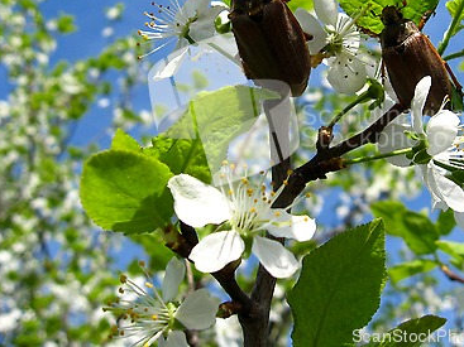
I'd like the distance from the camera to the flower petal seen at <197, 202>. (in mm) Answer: Somewhere near 165 millimetres.
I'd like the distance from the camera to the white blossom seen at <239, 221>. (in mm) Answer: Somewhere near 174 millimetres.
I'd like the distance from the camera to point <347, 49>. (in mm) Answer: Somewhere near 196 millimetres.
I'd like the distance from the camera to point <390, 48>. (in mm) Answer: Somewhere near 178 millimetres.
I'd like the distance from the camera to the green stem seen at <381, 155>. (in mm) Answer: Somewhere near 182 millimetres.
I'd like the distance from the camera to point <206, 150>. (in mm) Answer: Somewhere near 169 millimetres.
